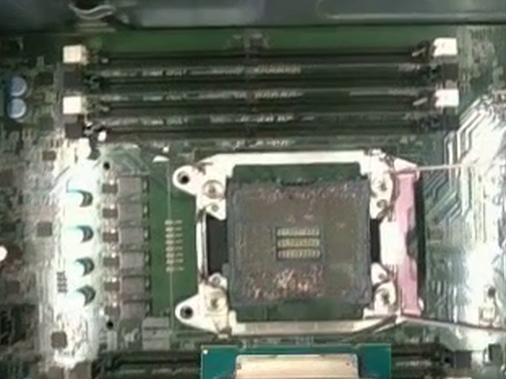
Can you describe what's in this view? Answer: This is a close view of a green computer circuit board, with a square processor socket in a metal frame near the middle. Long dark memory slots with white clips run along the top, and a row of round components stands on the left. At the bottom edge, part of a teal-edged piece with a pale metal top is visible.
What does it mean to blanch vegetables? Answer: Boil briefly, then chill in ice water.
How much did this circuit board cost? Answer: Can't tell from the photo.
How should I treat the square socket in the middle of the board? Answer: Avoid touching the contacts inside it, since they can be easily bent or dirtied.
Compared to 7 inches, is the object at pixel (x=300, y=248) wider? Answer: no
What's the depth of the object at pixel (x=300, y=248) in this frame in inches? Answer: 10.6 inches
